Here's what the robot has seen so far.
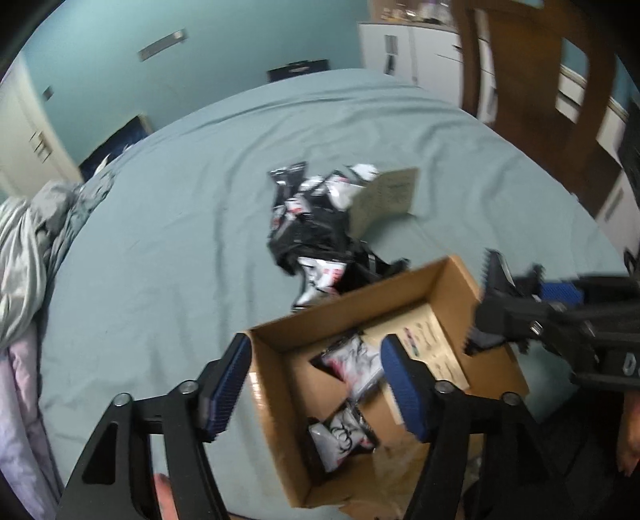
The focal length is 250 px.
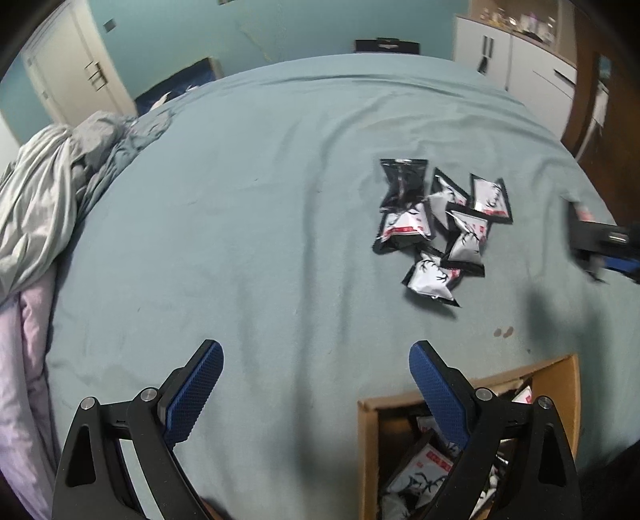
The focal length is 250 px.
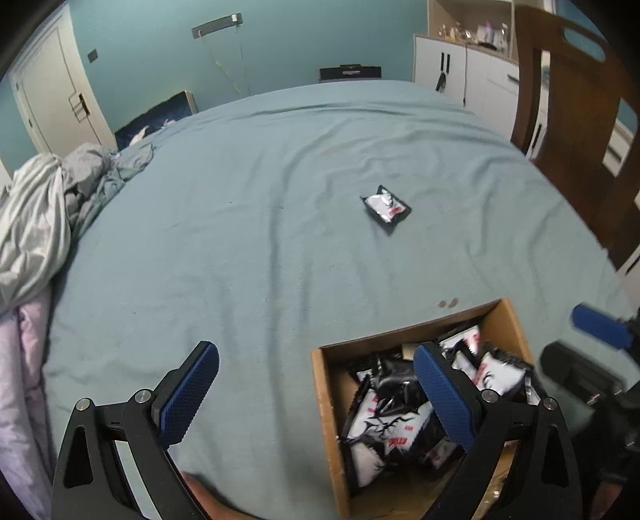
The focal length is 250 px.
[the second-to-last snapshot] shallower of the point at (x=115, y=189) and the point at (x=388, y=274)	The point at (x=388, y=274)
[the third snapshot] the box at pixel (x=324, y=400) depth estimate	147mm
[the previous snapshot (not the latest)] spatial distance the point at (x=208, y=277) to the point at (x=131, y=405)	203mm
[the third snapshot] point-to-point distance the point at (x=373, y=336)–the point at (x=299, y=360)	90mm
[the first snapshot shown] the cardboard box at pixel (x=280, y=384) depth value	185mm
